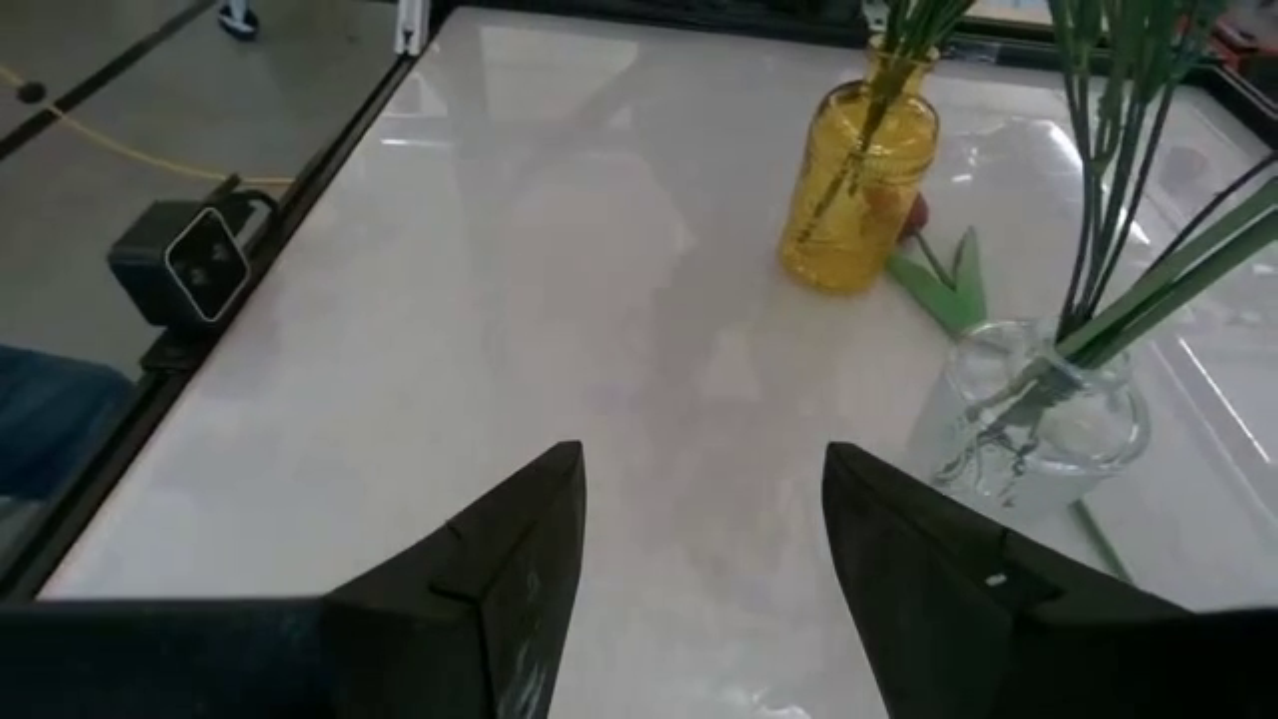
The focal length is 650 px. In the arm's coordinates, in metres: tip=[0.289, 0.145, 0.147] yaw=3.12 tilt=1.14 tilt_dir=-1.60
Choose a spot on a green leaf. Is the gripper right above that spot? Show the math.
Green leaf: at (953, 298)
Going straight down, the gripper lands: below the picture
Error right in the picture: about 0.165 m
Error up in the picture: about 0.217 m
Picture right, in the arm's axes = (cos(yaw), sin(yaw)) = (cos(3.12), sin(3.12)) = (-1.000, 0.022)
Picture up, in the arm's axes = (-sin(yaw), cos(yaw)) = (-0.022, -1.000)
Move = error right * picture right + error up * picture up = 0.165 * (-1.000, 0.022) + 0.217 * (-0.022, -1.000) = (-0.170, -0.213) m
Goal = tip + move = (0.289, 0.145) + (-0.170, -0.213) = (0.119, -0.068) m
Distance to move = sqrt((-0.170)^2 + (-0.213)^2) = 0.273 m
Lined up (within 0.02 m)? 0.273 >= 0.02, so no
